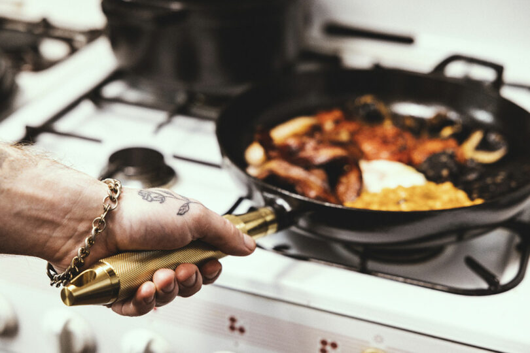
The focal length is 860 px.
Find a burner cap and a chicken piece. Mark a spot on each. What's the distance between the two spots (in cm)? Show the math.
Burner cap: pixel (139, 168), depth ≈ 70.8 cm
Chicken piece: pixel (296, 178), depth ≈ 69.7 cm
Gap across the image ≈ 12.9 cm
Depth gap = 70.8 - 69.7 = 1.1 cm
Total distance = √(gap across the image² + depth gap²) = √(12.9² + 1.1²) = 12.9 cm
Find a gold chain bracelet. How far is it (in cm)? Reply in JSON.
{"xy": [89, 239], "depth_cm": 55.9}
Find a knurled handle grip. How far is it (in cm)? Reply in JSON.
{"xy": [147, 262], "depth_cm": 55.5}
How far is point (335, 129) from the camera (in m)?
0.797
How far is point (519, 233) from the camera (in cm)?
67.1
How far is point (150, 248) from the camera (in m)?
0.569
